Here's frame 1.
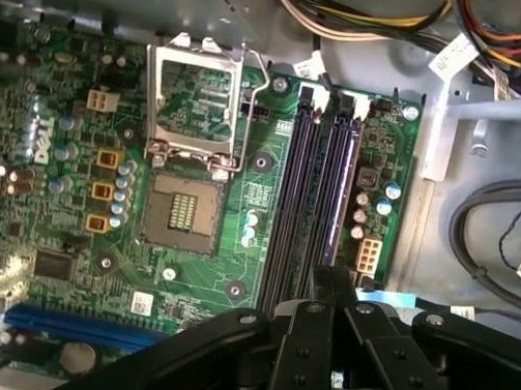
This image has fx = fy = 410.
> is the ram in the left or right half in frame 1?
right
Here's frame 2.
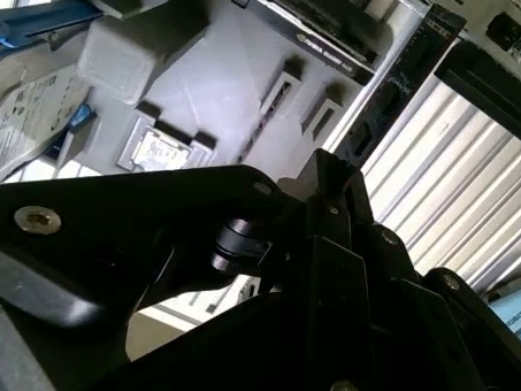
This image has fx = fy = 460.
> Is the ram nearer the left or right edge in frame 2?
right
